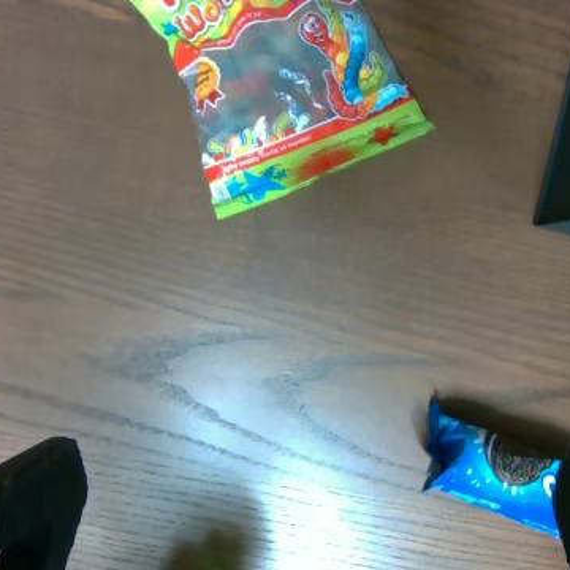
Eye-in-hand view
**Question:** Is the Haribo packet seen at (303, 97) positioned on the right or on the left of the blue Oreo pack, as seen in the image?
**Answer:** left

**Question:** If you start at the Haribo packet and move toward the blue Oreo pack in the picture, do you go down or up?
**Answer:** down

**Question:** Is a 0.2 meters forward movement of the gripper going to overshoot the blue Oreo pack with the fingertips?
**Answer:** yes

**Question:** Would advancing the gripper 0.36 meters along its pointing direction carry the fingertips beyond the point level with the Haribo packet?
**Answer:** yes

